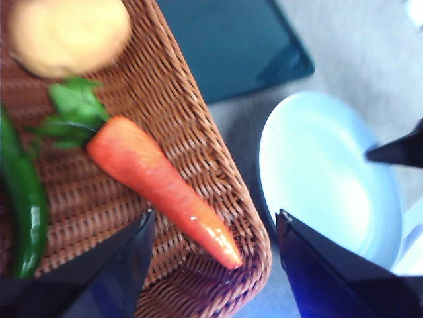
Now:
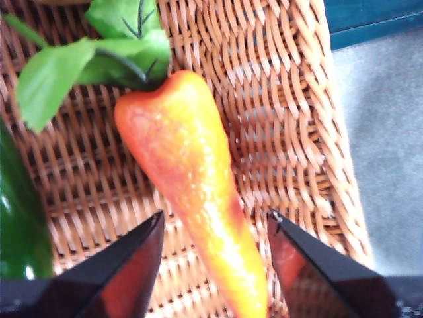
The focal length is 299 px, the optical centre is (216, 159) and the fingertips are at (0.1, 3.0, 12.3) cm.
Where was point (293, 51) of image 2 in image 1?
[178, 88]
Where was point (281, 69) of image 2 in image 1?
[175, 99]
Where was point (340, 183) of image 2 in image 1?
[219, 149]
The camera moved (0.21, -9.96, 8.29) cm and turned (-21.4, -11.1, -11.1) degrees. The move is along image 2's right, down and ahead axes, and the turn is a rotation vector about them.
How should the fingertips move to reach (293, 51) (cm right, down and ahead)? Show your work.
Match in image 1: (178, 88)
Lens distortion: small
Corrected for the turn = (178, 88) rotated by (21.4, 11.1, 11.1) degrees = (264, -49)
Shift in y = -49 - 51 = -100 px
Pixels from centre = -49 - 159 = -208 px
Depth = (focal length * move down - pixels from centre * move ahead) / shift = (299 * (-9.96) - (-208) * 8.29) / (-100) = (-2978.04 - (-1724.32)) / (-100) = -1253.72 / (-100) = 12.5 cm
Right of the camera = (x - centre x) * depth / focal length = (293 - 216) * 12.5 / 299 = 3.2 cm
Down from the camera = (y - centre y) * depth / focal length = (51 - 159) * 12.5 / 299 = -4.5 cm
Offset = (right, down, depth) - fingertips = (3.2, -4.5, 12.5) - (0.1, 3.0, 12.3) = (3.1, -7.5, 0.2) cm
Would the fingertips close on that exact spot? no
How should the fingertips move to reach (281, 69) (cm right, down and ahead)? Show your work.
Match in image 1: (175, 99)
Lens distortion: small
Corrected for the turn = (175, 99) rotated by (21.4, 11.1, 11.1) degrees = (258, -35)
Shift in y = -35 - 69 = -104 px
Pixels from centre = -35 - 159 = -194 px
Depth = (focal length * move down - pixels from centre * move ahead) / shift = (299 * (-9.96) - (-194) * 8.29) / (-104) = (-2978.04 - (-1608.26)) / (-104) = -1369.78 / (-104) = 13.2 cm
Right of the camera = (x - centre x) * depth / focal length = (281 - 216) * 13.2 / 299 = 2.9 cm
Down from the camera = (y - centre y) * depth / focal length = (69 - 159) * 13.2 / 299 = -4.0 cm
Offset = (right, down, depth) - fingertips = (2.9, -4.0, 13.2) - (0.1, 3.0, 12.3) = (2.8, -7.0, 0.9) cm
Would the fingertips close on that exact spot? no
